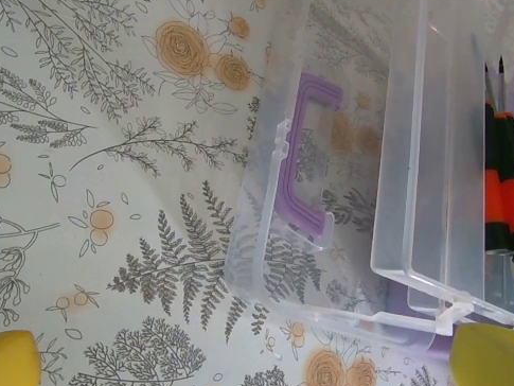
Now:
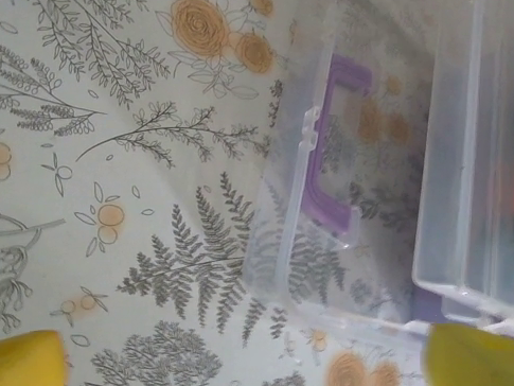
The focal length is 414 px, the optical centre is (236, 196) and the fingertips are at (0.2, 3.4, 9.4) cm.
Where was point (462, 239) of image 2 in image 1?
[409, 229]
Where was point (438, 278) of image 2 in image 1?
[390, 265]
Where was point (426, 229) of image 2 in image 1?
[381, 222]
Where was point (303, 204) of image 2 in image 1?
[278, 208]
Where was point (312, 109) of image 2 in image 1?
[284, 121]
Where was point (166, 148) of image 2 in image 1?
[152, 159]
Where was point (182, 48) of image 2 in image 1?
[166, 68]
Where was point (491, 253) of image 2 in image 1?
[444, 248]
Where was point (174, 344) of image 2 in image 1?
[161, 338]
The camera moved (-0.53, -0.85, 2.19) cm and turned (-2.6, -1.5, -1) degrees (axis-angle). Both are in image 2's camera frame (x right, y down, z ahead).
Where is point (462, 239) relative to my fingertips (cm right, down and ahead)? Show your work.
Same point in image 1: (409, 229)
Lens distortion: small
Corrected for the turn = (409, 229) rotated by (2.6, 1.5, 1) degrees = (421, 214)
Disparity in x = 421 - 462 = -41 px
Pixels from centre = 421 - 236 = 185 px
Depth = (focal length × move right - pixels from centre × move ahead) / disparity = (414 × (-0.53) - 185 × 2.19) / (-41) = (-219.42 - 405.15) / (-41) = -624.57 / (-41) = 15.2 cm
Right of the camera = (x - centre x) × depth / focal length = (462 - 236) × 15.2 / 414 = 8.3 cm
Down from the camera = (y - centre y) × depth / focal length = (239 - 196) × 15.2 / 414 = 1.6 cm
From the fingertips = (right, down, depth) - fingertips = (8.3, 1.6, 15.2) - (0.2, 3.4, 9.4) = (8.1, -1.8, 5.8) cm
Between the fingers? no
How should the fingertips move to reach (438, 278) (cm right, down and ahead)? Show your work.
Same point in image 1: (390, 265)
Lens distortion: small
Corrected for the turn = (390, 265) rotated by (2.6, 1.5, 1) degrees = (400, 249)
Disparity in x = 400 - 438 = -38 px
Pixels from centre = 400 - 236 = 164 px
Depth = (focal length × move right - pixels from centre × move ahead) / disparity = (414 × (-0.53) - 164 × 2.19) / (-38) = (-219.42 - 359.16) / (-38) = -578.58 / (-38) = 15.2 cm
Right of the camera = (x - centre x) × depth / focal length = (438 - 236) × 15.2 / 414 = 7.4 cm
Down from the camera = (y - centre y) × depth / focal length = (278 - 196) × 15.2 / 414 = 3.0 cm
From the fingertips = (right, down, depth) - fingertips = (7.4, 3.0, 15.2) - (0.2, 3.4, 9.4) = (7.2, -0.4, 5.8) cm
Between the fingers? no
